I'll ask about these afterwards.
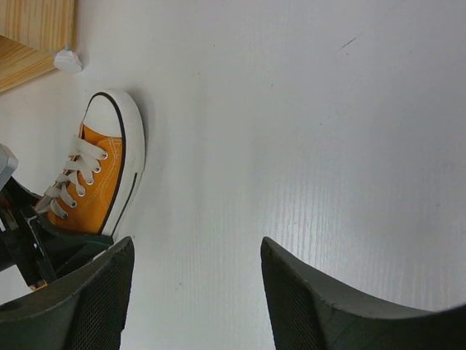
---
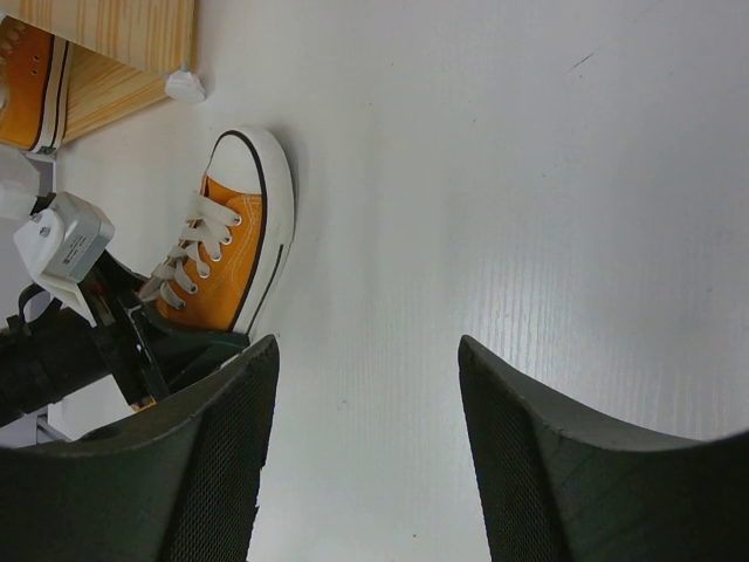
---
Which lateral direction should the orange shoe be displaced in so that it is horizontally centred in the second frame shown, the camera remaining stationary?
right
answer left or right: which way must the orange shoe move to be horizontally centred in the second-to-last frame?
right
